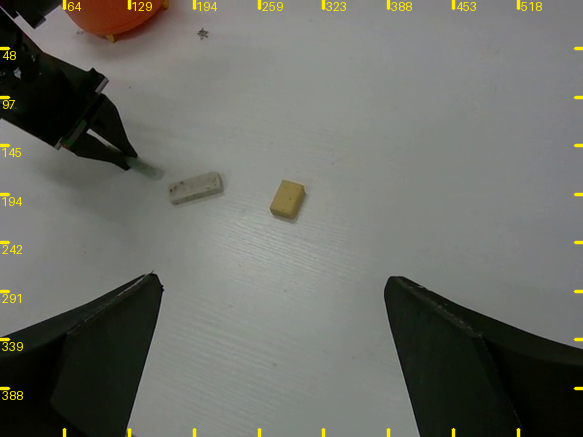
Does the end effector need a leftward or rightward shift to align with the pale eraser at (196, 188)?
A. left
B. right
A.

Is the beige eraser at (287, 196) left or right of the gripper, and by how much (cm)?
right: 1.5cm

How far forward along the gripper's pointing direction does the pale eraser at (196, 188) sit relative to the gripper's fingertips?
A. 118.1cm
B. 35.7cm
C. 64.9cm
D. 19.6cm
D.

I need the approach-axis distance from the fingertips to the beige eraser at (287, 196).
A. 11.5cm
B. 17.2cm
B.

